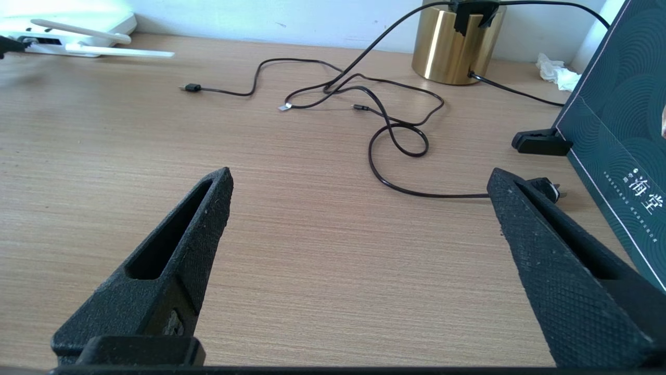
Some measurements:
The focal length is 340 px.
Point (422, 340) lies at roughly 9 inches from the camera.
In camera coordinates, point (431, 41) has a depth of 20 inches.
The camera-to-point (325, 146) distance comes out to 16 inches.
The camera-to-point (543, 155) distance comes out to 16 inches.
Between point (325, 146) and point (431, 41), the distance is 10 inches.
